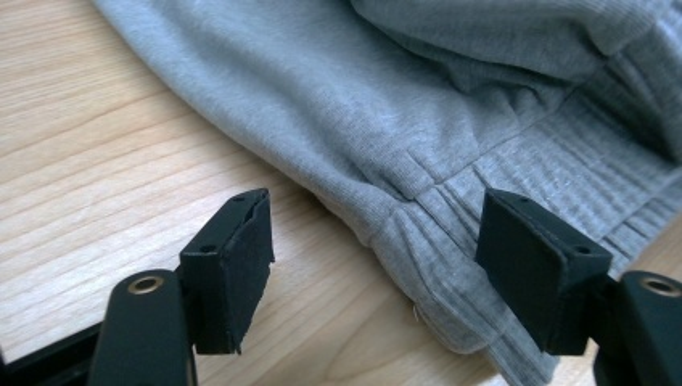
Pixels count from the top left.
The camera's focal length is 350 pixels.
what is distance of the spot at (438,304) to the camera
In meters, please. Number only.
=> 0.092
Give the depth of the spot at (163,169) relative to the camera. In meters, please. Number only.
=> 0.129
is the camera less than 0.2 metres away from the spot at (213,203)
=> Yes.
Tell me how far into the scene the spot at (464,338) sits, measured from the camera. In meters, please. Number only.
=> 0.092
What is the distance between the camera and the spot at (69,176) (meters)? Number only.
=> 0.122
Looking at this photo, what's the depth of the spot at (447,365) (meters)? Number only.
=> 0.112
